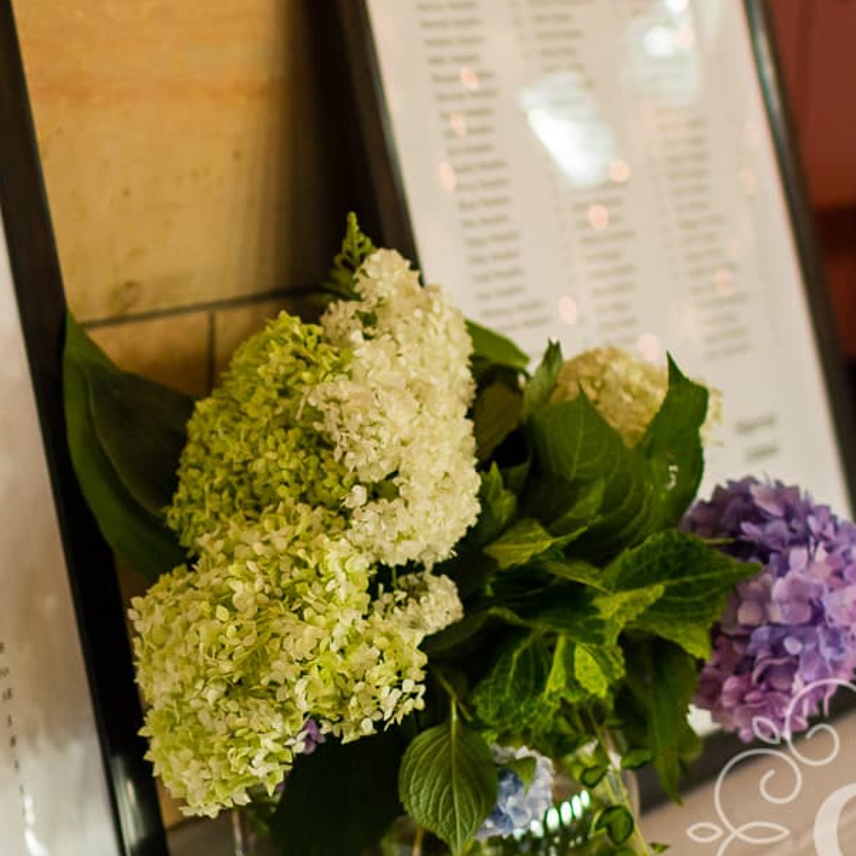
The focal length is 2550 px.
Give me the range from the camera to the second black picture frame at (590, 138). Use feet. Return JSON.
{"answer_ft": 5.2}
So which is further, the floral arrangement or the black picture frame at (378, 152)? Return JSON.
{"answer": "black picture frame"}
